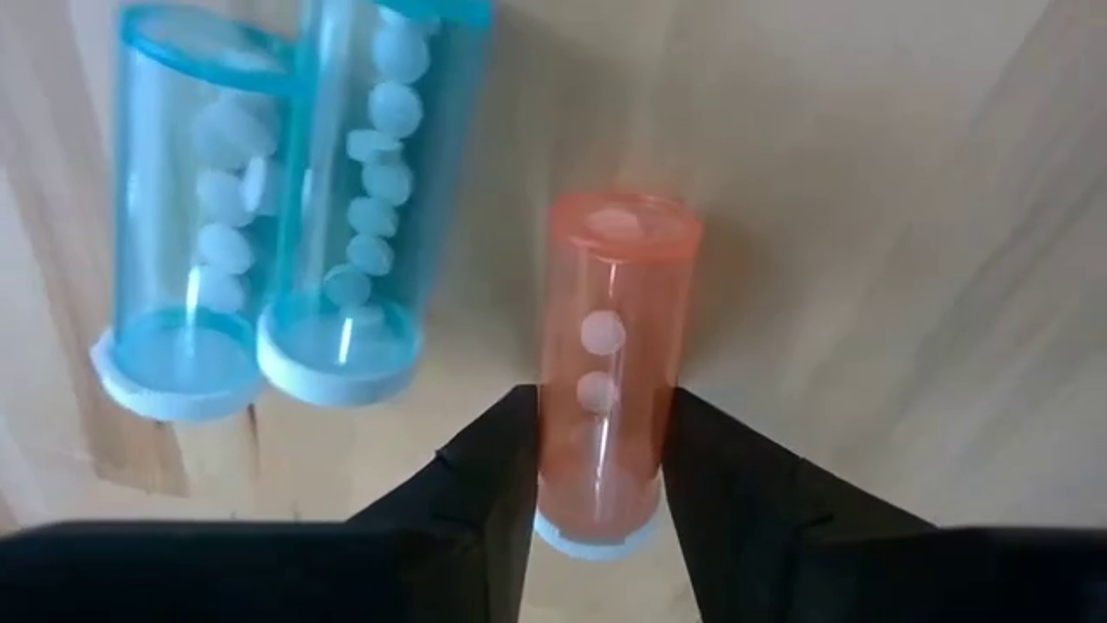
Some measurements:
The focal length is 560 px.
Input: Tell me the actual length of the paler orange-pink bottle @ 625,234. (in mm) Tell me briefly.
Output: Somewhere around 65 millimeters.
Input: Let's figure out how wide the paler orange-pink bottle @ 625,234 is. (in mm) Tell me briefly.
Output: Around 22 millimeters, I'd say.
